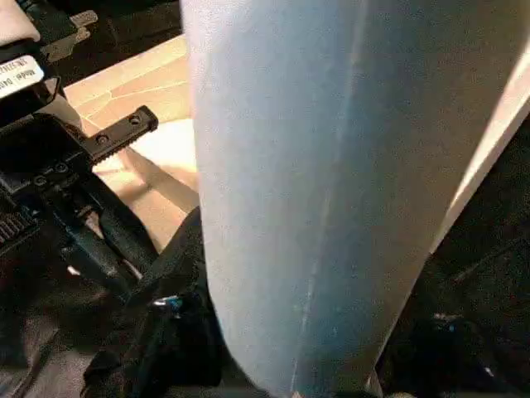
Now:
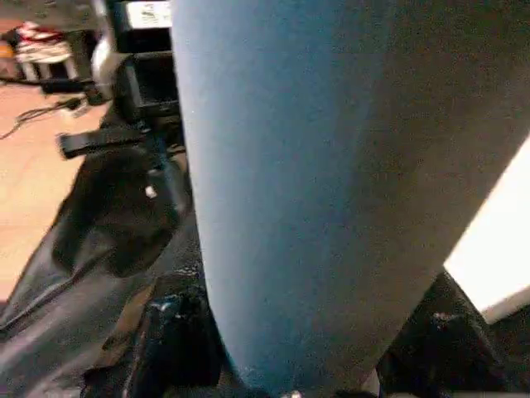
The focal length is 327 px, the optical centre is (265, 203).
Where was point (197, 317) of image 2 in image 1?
on the gripper
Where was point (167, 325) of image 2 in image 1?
on the gripper
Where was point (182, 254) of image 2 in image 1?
on the gripper
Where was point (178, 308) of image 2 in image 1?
on the gripper
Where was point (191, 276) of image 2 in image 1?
on the gripper
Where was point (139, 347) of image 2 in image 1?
on the gripper
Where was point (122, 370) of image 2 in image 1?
on the gripper
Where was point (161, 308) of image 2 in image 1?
on the gripper
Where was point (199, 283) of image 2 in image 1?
on the gripper
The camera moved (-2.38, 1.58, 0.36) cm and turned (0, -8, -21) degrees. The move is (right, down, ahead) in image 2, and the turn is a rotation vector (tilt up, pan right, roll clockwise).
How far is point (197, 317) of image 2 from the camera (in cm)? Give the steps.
In image 1: it moves with the camera, so can't triangulate
Estimated depth ≈ 7.4 cm
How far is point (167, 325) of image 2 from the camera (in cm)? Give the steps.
In image 1: it moves with the camera, so can't triangulate
Estimated depth ≈ 6.9 cm
